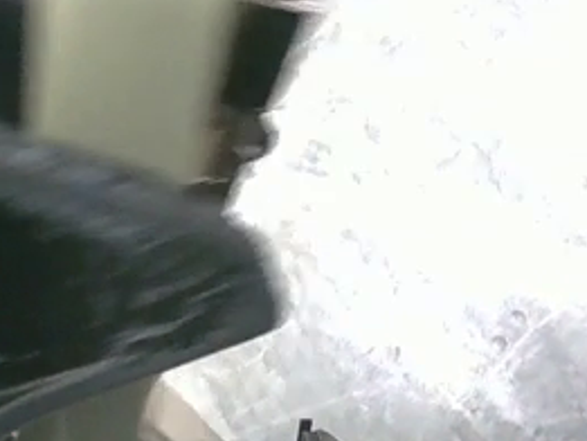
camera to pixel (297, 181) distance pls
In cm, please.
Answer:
around 25.2 cm
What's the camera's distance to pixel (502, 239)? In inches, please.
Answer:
around 8.3 in
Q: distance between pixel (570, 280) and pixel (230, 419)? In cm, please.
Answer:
around 9.9 cm
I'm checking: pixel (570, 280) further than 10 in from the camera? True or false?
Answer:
false
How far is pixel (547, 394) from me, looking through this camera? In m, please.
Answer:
around 0.193 m
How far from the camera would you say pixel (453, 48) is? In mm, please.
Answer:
around 233 mm
